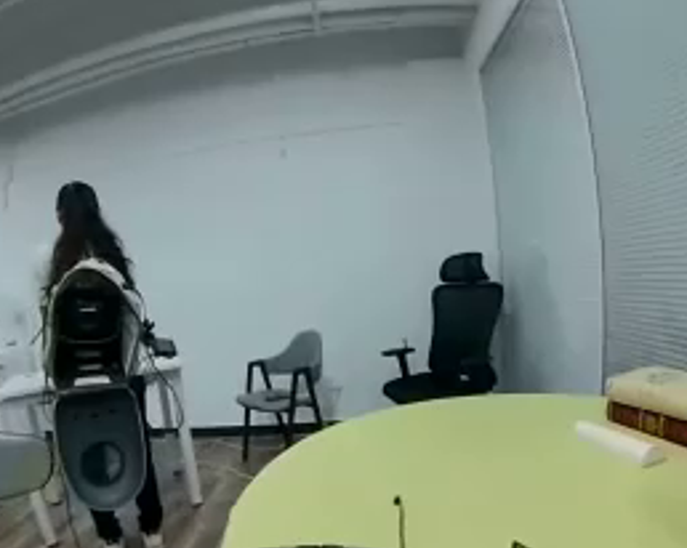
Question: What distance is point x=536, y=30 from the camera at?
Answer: Approximately 1.67 m

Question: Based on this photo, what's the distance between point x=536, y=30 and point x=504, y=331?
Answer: Approximately 1.67 m

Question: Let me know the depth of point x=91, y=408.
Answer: Approximately 1.18 m

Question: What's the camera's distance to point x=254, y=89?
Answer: Approximately 2.87 m

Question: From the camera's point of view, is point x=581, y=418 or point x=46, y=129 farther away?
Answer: Point x=46, y=129

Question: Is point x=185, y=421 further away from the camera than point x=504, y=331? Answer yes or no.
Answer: No

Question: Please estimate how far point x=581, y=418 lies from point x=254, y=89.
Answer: Approximately 2.93 m

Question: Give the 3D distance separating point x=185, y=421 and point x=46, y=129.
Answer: Approximately 2.90 m

